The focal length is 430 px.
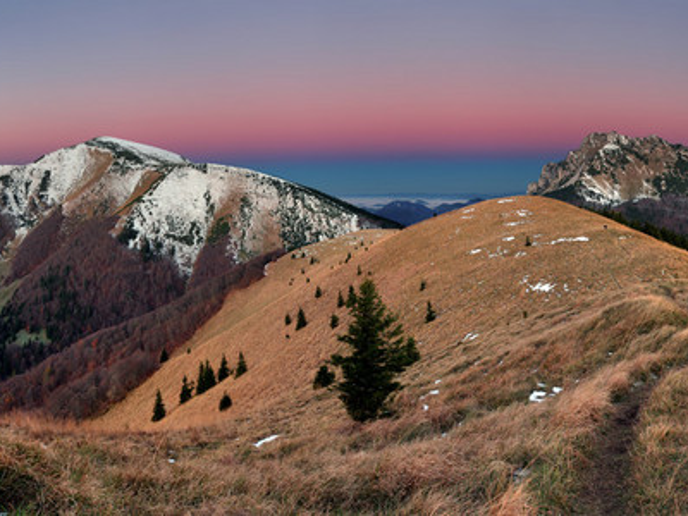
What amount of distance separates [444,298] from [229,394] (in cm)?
2082

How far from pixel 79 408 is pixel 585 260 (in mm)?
72386

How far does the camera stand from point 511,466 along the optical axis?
7840mm

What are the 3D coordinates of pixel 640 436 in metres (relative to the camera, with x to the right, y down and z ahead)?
(5.19, 3.21, 8.62)

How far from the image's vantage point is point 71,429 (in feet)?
35.1

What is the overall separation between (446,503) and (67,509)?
5.31 meters

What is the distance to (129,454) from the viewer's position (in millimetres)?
8839

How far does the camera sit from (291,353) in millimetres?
40855

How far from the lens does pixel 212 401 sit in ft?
124

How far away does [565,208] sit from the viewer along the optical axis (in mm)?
61553

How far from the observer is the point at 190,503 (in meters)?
6.63

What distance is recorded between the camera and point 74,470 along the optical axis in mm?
6706

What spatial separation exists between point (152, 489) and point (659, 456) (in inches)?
332

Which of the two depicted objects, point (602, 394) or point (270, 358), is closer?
point (602, 394)

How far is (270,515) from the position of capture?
6.37 metres

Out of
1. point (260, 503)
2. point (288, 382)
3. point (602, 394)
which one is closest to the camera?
point (260, 503)

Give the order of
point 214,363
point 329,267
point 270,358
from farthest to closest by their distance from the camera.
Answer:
point 329,267, point 214,363, point 270,358

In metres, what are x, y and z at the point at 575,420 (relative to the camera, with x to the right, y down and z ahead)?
(4.57, 3.33, 9.58)

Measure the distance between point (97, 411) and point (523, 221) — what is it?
68611 millimetres

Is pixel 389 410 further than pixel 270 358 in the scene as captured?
No

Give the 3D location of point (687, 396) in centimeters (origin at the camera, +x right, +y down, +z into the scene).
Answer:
(726, 302, 1056)

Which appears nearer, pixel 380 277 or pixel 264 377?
pixel 264 377

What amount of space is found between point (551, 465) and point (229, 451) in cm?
854
